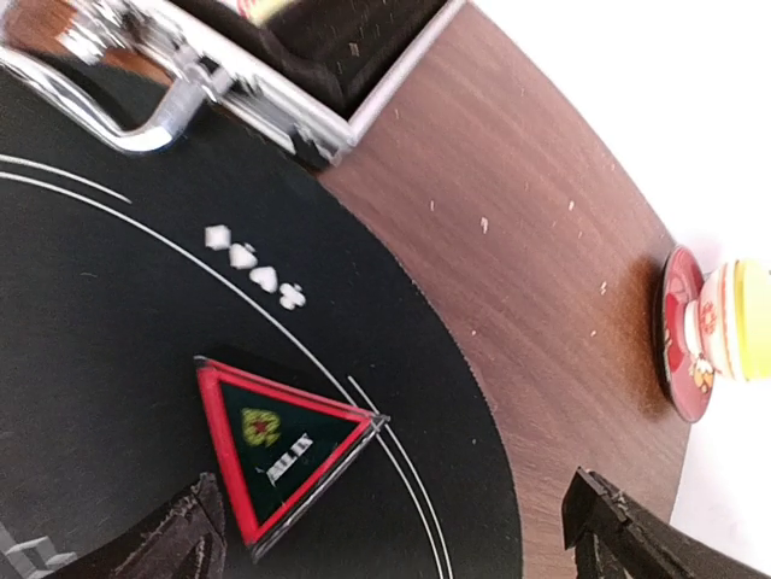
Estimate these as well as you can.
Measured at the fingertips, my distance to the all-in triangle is 0.051 metres.
